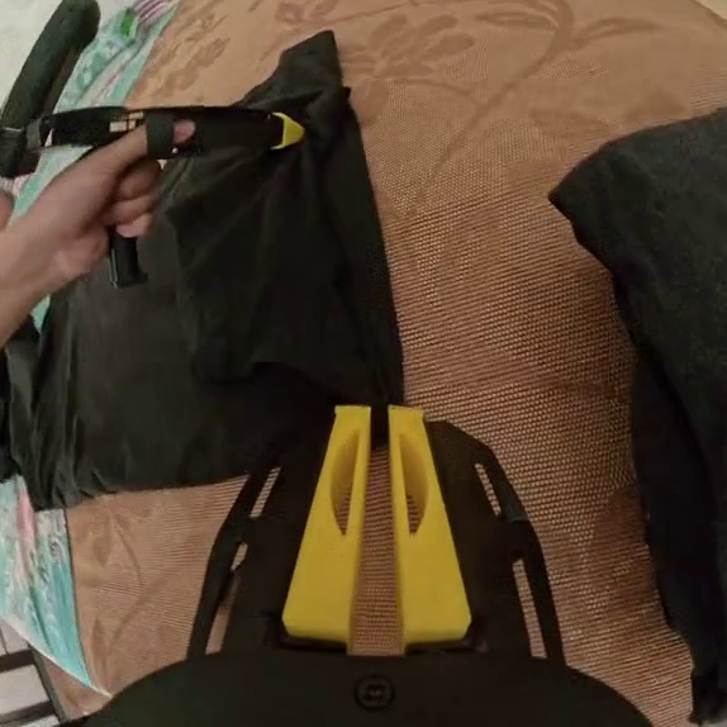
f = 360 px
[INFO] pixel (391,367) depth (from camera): 17.8 centimetres
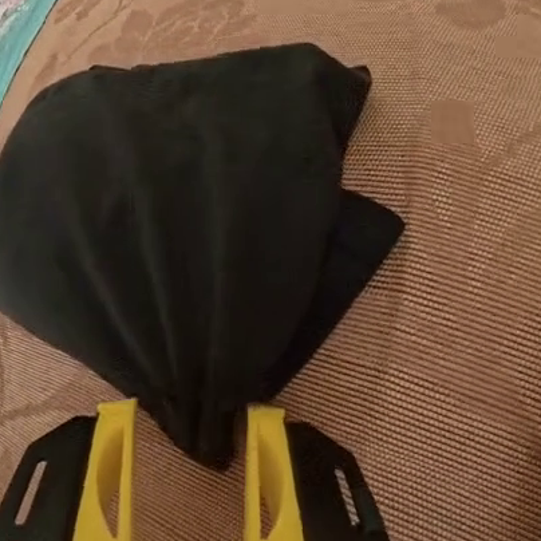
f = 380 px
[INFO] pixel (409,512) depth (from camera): 12.4 centimetres
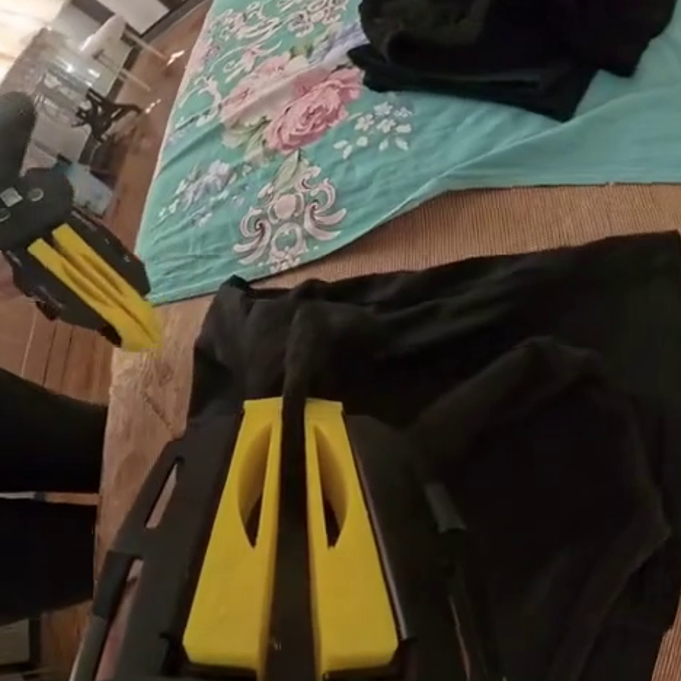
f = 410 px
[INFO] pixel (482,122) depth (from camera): 31.7 centimetres
